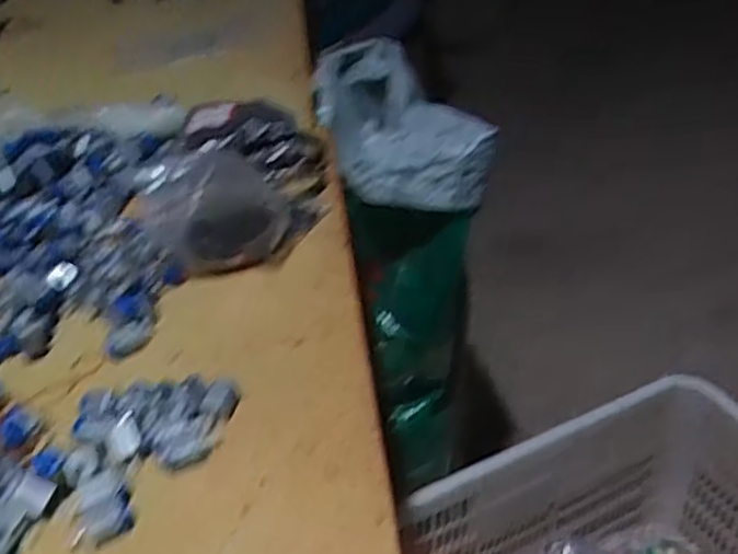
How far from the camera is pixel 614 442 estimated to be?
41.86 inches

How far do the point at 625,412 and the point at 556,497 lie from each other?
0.165 metres

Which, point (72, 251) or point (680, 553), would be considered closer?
point (72, 251)

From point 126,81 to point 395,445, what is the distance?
739 millimetres

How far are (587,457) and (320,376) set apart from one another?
26.56 inches

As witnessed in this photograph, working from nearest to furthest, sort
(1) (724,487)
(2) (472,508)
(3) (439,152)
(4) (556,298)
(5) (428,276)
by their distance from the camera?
(3) (439,152)
(5) (428,276)
(2) (472,508)
(1) (724,487)
(4) (556,298)

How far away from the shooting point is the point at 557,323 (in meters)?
1.527

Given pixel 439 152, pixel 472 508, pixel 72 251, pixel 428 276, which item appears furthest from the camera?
pixel 472 508

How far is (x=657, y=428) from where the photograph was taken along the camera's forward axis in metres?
1.074

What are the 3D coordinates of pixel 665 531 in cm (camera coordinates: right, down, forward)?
(47.5, 40.8, 117.8)

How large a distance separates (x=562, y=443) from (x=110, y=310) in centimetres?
64.9

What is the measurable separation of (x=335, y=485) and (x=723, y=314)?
1.377 meters

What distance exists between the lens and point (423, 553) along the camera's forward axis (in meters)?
0.951

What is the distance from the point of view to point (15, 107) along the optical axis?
91.7 cm

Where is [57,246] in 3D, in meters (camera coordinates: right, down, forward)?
(-0.270, -0.026, 0.638)

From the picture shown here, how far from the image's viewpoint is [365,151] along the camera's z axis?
2.455 ft

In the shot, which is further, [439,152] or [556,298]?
[556,298]

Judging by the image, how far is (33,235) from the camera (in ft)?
2.148

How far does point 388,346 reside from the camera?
839mm

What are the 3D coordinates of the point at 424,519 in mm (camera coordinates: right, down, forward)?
(69, 304, 920)

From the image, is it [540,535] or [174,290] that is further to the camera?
[540,535]

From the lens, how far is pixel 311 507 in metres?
0.417

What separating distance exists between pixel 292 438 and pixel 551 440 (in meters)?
0.592
